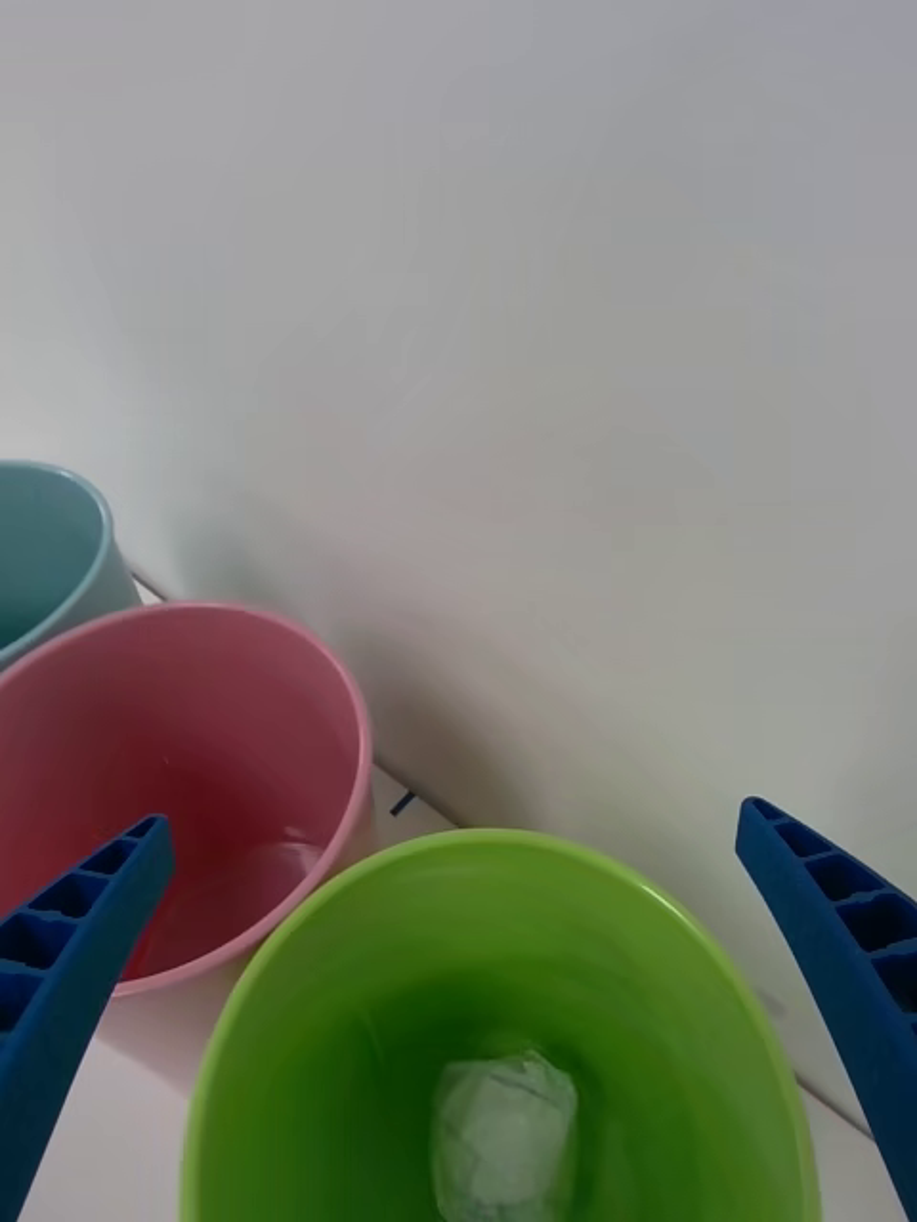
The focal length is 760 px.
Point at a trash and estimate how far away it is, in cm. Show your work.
Pixel: (505, 1129)
Endpoints: (430, 1137), (575, 1137)
Size in the image = 575 - 430 = 145 px
Physical size ~ 6.7 cm
Depth = focal length * physical size / size in the image = 760 * 6.7 / 145 = 35.1 cm
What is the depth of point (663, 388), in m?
0.243
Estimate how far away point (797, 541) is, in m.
0.241
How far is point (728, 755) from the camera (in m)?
0.313
